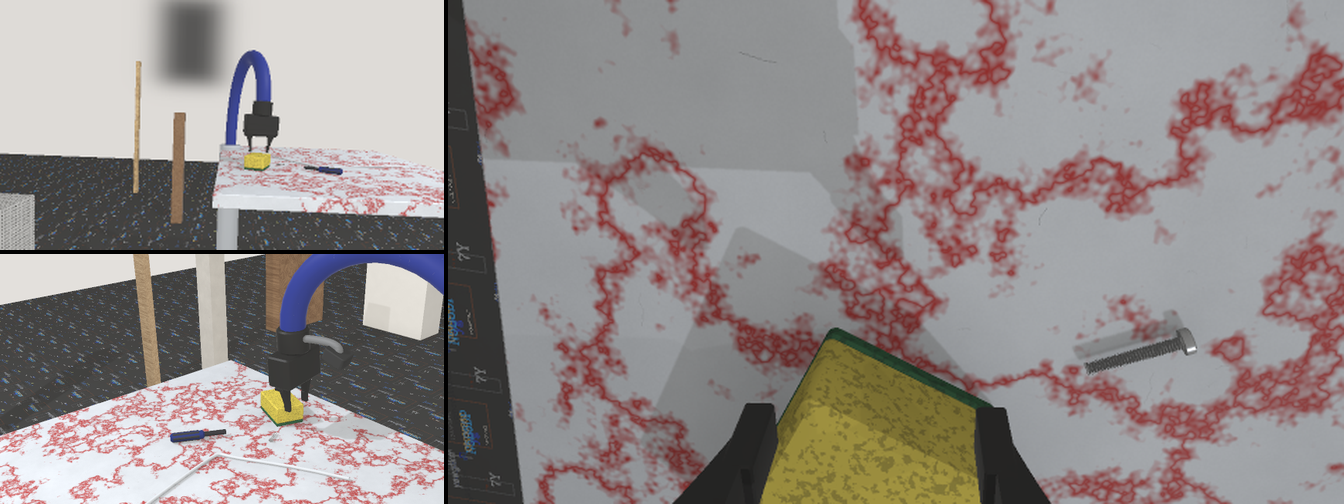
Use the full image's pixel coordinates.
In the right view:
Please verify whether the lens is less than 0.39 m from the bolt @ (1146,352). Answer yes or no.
Yes.

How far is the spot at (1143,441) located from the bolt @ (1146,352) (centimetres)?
3.5 cm.

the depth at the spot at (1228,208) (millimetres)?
159 mm.

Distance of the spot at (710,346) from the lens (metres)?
0.186 m.

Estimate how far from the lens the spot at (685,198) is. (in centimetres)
16.9 cm.

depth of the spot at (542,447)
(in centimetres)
20.5 cm.

